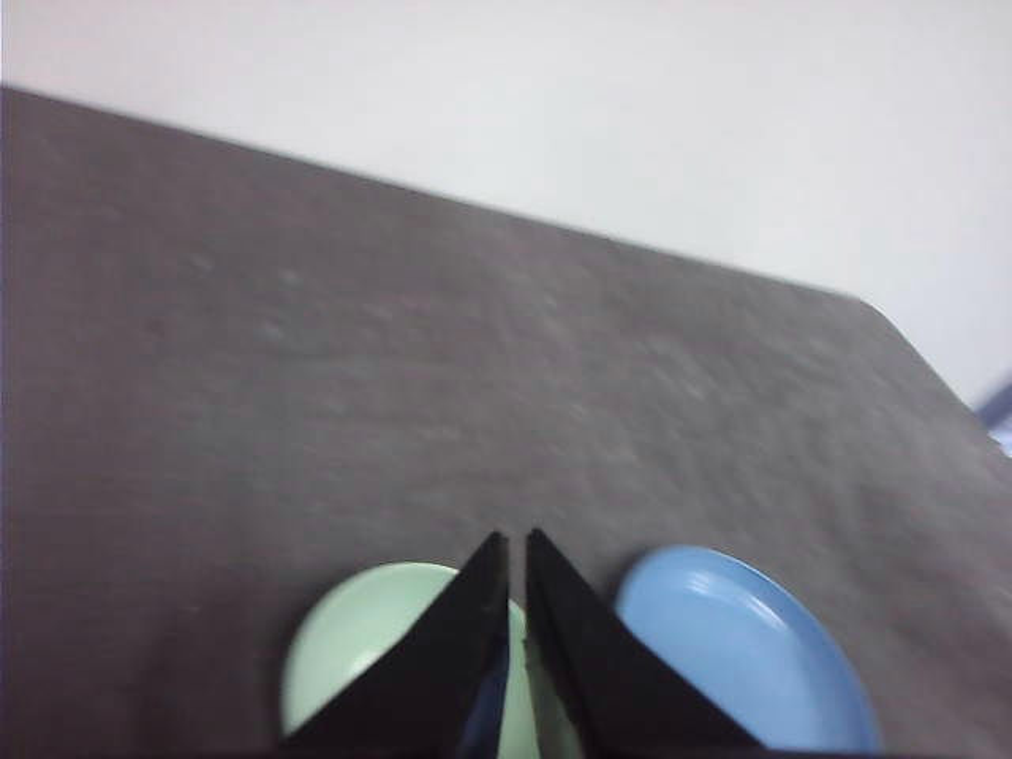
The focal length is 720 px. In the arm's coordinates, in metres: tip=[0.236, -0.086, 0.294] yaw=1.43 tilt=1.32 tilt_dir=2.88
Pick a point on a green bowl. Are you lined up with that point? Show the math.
Green bowl: pixel (358, 649)
Where the gripper would land if lowered straight down: below the image
Offset right in the image ≈ 0.017 m
Offset up in the image ≈ 0.135 m
Image right, in the arm's axes = (cos(yaw), sin(yaw)) = (cos(1.43), sin(1.43)) = (0.140, 0.990)
Image up, in the arm's axes = (-sin(yaw), cos(yaw)) = (-0.990, 0.140)
Move = offset right · image right + offset up · image up = 0.017 · (0.140, 0.990) + 0.135 · (-0.990, 0.140) = (-0.131, 0.036) m
Target = tip + move = (0.236, -0.086) + (-0.131, 0.036) = (0.105, -0.050) m
Length of the move = √((-0.131)² + 0.036²) = 0.136 m
Lined up (within 0.02 m)? 0.136 ≥ 0.02, so no
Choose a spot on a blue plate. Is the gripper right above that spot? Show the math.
Blue plate: pixel (743, 657)
Where the gripper would land if lowered straight down: below the image
Offset right in the image ≈ 0.289 m
Offset up in the image ≈ 0.211 m
Image right, in the arm's axes = (cos(yaw), sin(yaw)) = (cos(1.43), sin(1.43)) = (0.140, 0.990)
Image up, in the arm's axes = (-sin(yaw), cos(yaw)) = (-0.990, 0.140)
Move = offset right · image right + offset up · image up = 0.289 · (0.140, 0.990) + 0.211 · (-0.990, 0.140) = (-0.168, 0.316) m
Target = tip + move = (0.236, -0.086) + (-0.168, 0.316) = (0.068, 0.230) m
Length of the move = √((-0.168)² + 0.316²) = 0.358 m
Lined up (within 0.02 m)? 0.358 ≥ 0.02, so no
